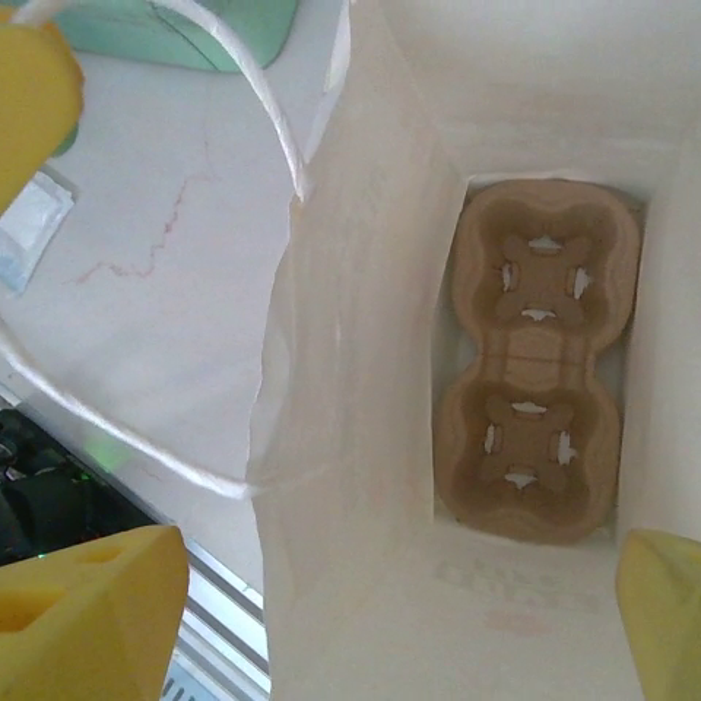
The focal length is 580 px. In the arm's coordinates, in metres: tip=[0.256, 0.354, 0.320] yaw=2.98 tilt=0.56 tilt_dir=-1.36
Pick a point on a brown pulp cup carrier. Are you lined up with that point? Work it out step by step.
Brown pulp cup carrier: at (545, 249)
Where the gripper would land: (497, 424)
Error right in the image ≈ 0.031 m
Error up in the image ≈ 0.114 m
Image right, in the arm's axes = (cos(yaw), sin(yaw)) = (cos(2.98), sin(2.98)) = (-0.987, 0.161)
Image up, in the arm's axes = (-sin(yaw), cos(yaw)) = (-0.161, -0.987)
Move = error right · image right + error up · image up = 0.031 · (-0.987, 0.161) + 0.114 · (-0.161, -0.987) = (-0.049, -0.108) m
Target = tip + move = (0.256, 0.354) + (-0.049, -0.108) = (0.207, 0.246) m
Length of the move = √((-0.049)² + (-0.108)²) = 0.119 m
Lined up (within 0.02 m)? 0.119 ≥ 0.02, so no
